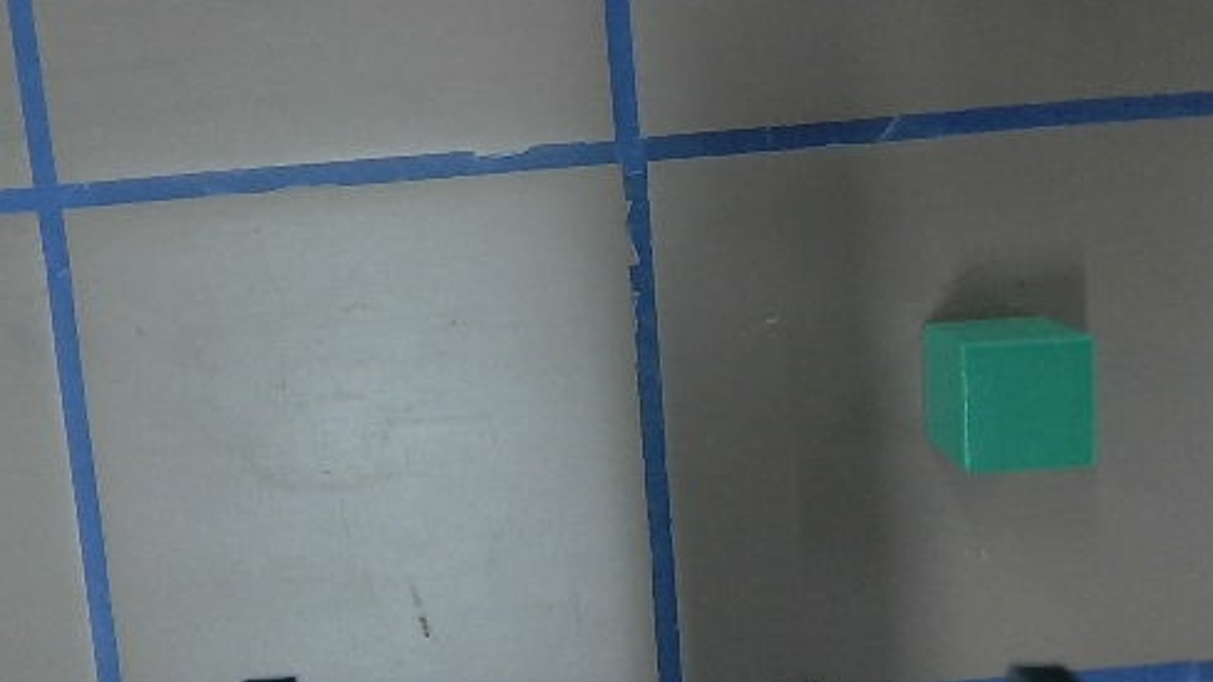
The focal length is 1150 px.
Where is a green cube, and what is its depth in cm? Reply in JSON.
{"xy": [1008, 380], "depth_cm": 41.8}
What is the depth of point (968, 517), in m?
0.48
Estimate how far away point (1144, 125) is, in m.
0.46
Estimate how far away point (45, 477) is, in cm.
48.3
